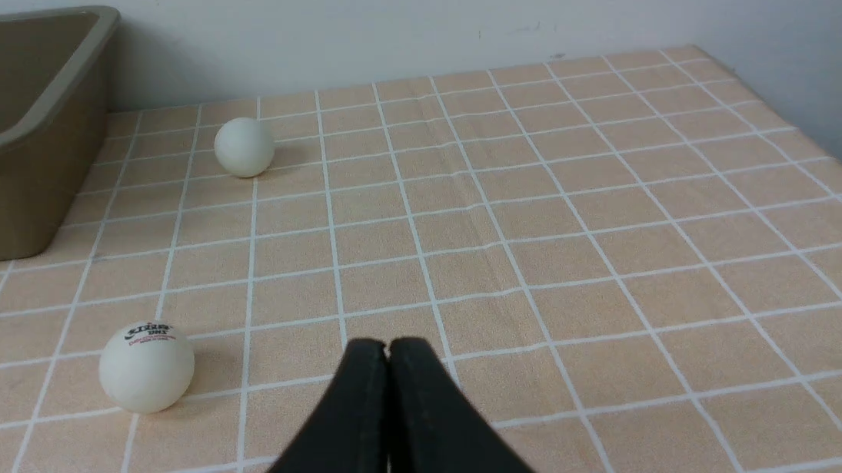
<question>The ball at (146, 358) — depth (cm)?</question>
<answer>29.1 cm</answer>
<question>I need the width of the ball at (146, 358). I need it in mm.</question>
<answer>39 mm</answer>
